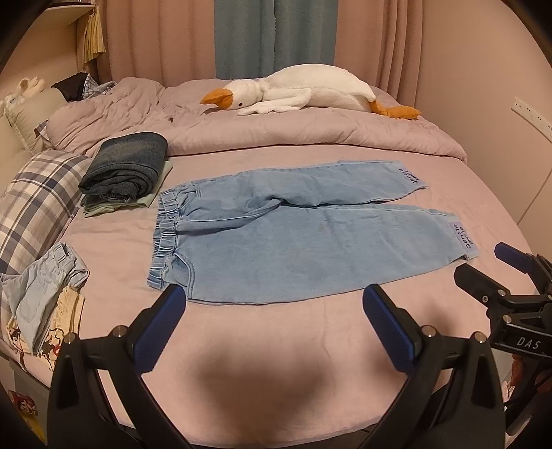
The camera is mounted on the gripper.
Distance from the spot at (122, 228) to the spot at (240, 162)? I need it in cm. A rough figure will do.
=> 34 centimeters.
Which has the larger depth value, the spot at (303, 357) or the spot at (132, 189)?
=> The spot at (132, 189).
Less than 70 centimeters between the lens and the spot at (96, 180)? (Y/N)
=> Y.
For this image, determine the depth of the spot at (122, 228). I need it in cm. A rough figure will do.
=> 37 centimeters.
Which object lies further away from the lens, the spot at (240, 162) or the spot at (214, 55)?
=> The spot at (214, 55).
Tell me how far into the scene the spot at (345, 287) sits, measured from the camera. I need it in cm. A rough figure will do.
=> 30 centimeters.
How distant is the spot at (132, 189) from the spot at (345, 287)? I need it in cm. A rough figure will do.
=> 46 centimeters.
